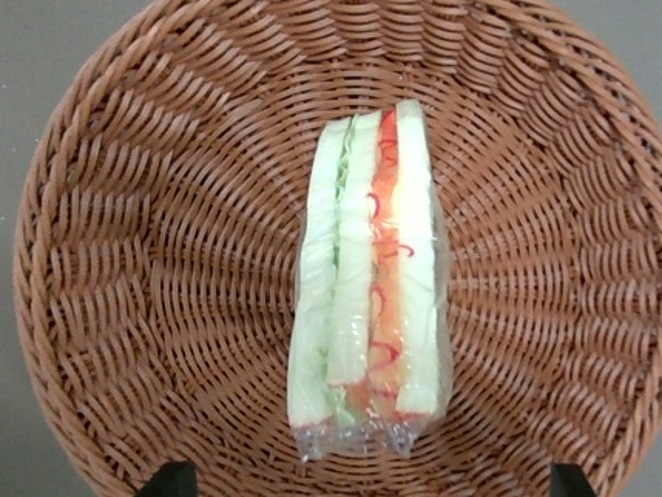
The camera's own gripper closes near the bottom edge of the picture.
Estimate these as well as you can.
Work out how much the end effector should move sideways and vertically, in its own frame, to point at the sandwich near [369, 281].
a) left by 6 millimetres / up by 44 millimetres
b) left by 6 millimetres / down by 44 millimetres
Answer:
a
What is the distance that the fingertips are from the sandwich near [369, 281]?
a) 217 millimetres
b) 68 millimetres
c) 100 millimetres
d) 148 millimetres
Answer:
b
